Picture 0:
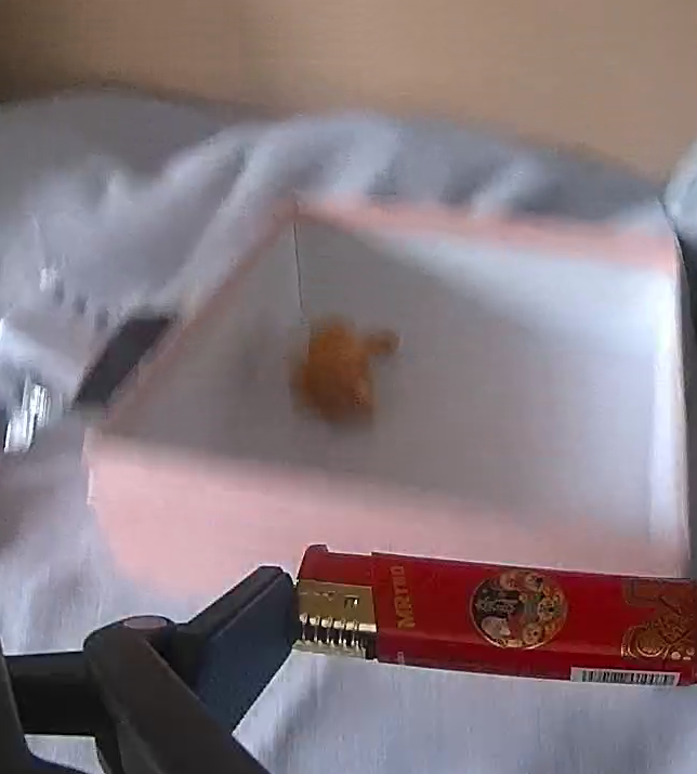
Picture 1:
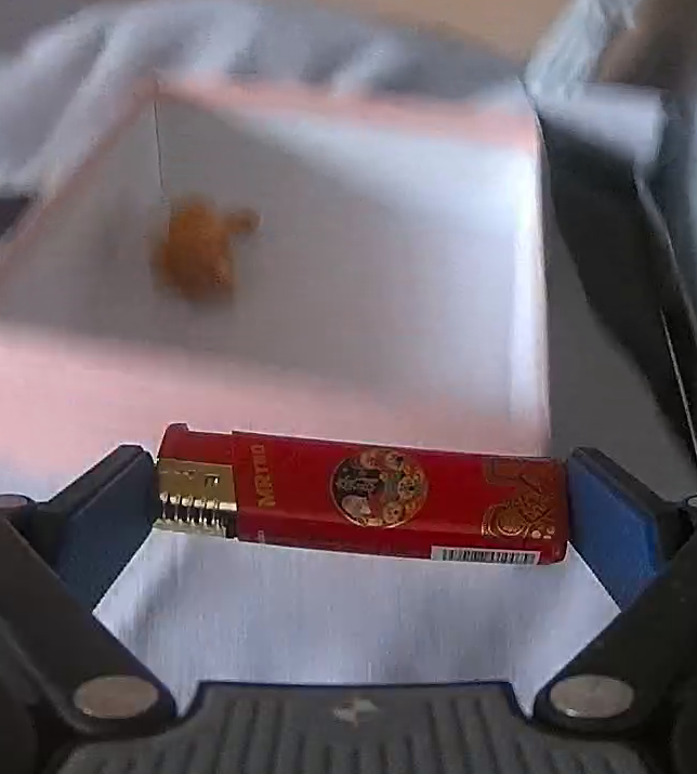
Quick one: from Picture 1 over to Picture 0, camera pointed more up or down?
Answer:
up
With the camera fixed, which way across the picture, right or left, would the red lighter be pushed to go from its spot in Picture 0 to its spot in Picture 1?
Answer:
left
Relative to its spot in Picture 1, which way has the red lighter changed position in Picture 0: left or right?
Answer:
right
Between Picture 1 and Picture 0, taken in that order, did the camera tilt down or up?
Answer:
up
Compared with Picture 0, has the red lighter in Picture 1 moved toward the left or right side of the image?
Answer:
left
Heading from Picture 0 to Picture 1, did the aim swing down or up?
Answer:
down
